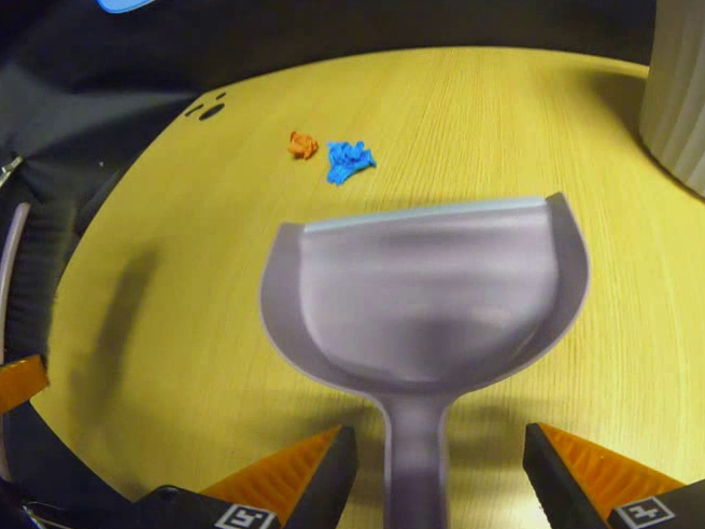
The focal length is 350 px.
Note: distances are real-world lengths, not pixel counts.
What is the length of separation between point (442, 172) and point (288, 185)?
142 millimetres

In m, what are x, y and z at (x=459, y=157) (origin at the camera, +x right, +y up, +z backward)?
(0.087, 0.105, -0.273)

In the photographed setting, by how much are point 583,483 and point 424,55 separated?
565 mm

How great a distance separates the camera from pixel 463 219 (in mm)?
212

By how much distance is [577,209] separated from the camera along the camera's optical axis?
20.9cm

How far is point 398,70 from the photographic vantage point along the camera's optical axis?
0.408 metres

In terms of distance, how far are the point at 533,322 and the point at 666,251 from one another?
126 millimetres

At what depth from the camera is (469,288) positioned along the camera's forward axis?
0.638ft

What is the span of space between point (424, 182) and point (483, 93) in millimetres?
179

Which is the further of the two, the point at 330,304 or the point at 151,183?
the point at 151,183

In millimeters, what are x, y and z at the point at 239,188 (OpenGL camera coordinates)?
(-121, 90, -342)

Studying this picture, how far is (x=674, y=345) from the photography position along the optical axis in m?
0.133

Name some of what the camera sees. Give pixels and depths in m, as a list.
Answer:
- dustpan (424,289): 0.204 m

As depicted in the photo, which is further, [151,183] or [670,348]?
[151,183]

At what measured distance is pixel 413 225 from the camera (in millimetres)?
222

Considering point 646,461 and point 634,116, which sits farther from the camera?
point 634,116

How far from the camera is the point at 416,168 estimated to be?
0.916ft

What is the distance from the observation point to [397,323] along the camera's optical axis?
198 millimetres
